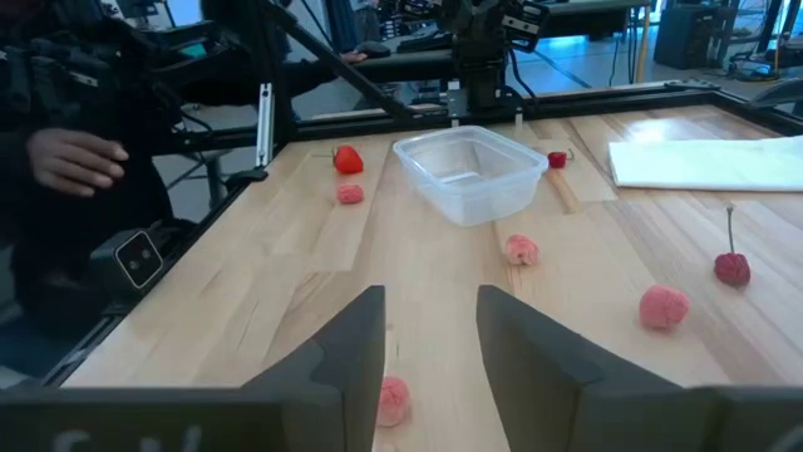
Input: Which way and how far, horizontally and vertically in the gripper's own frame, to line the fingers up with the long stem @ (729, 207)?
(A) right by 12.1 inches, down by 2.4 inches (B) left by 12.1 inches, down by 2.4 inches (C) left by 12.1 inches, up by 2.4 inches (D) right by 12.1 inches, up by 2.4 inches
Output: A
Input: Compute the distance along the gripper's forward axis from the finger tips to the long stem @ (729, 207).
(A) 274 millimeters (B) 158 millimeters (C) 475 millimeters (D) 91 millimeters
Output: A
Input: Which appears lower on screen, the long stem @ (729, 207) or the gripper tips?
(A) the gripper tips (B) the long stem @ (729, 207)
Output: A
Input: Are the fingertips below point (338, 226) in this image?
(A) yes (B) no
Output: A
